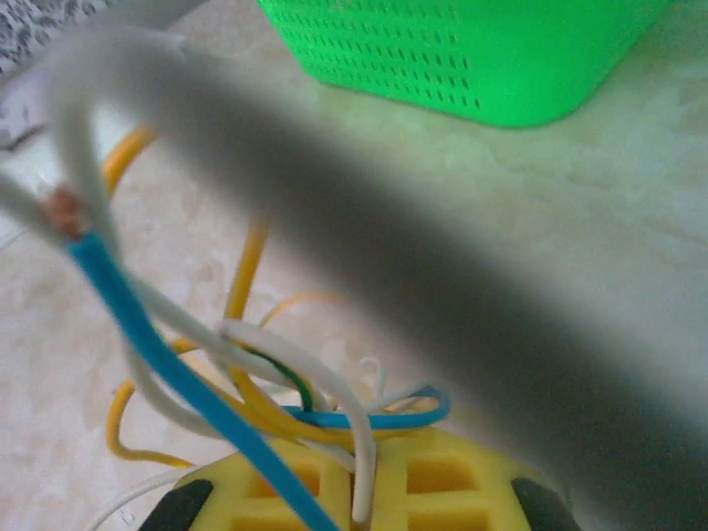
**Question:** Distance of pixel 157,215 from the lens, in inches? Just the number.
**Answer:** 10.6

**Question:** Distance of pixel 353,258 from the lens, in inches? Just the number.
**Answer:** 7.8

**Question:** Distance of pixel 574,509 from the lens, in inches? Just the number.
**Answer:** 4.7

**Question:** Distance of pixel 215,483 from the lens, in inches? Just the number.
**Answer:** 2.5

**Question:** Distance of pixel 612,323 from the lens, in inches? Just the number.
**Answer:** 5.8

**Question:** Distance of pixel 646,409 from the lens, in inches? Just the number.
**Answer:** 5.0

